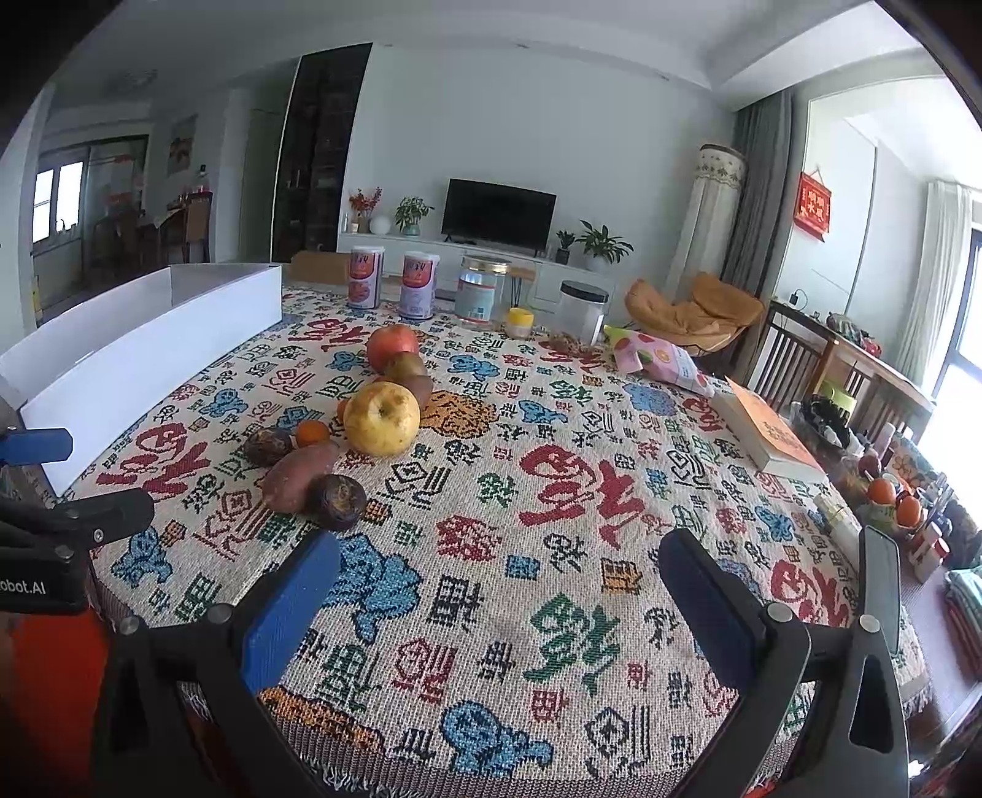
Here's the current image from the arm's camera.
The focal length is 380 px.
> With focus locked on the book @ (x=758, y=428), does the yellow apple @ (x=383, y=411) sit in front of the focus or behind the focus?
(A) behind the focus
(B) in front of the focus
B
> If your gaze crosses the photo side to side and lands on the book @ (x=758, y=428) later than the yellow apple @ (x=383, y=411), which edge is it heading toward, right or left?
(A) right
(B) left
A
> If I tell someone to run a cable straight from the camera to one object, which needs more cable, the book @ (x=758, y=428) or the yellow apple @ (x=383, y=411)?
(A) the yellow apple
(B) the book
B
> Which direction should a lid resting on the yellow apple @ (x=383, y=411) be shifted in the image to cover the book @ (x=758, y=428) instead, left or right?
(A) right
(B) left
A
